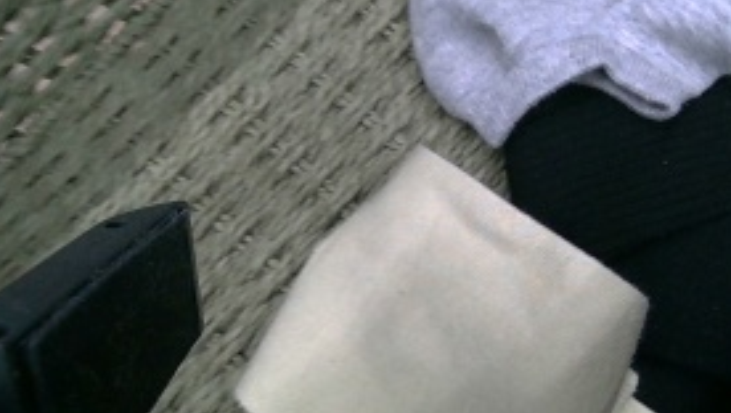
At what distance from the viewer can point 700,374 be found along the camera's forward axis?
13.6 centimetres

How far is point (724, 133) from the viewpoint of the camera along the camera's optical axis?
14.6cm

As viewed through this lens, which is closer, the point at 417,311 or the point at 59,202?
the point at 417,311

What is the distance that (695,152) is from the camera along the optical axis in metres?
0.145

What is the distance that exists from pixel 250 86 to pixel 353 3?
4.3cm

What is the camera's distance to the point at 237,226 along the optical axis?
185 millimetres

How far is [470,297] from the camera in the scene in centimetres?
13.2

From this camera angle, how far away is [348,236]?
15.0 centimetres

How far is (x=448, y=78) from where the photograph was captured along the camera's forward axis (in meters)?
0.167

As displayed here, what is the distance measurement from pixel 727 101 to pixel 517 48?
0.060 metres

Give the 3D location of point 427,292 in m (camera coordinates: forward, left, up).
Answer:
(0.136, -0.015, -0.021)

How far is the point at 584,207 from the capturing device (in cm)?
15.0

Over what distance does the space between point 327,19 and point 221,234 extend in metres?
0.077

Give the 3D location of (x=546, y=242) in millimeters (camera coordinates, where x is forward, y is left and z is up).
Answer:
(124, -41, -8)

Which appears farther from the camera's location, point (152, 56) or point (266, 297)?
point (152, 56)

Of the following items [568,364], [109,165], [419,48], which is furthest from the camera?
[109,165]
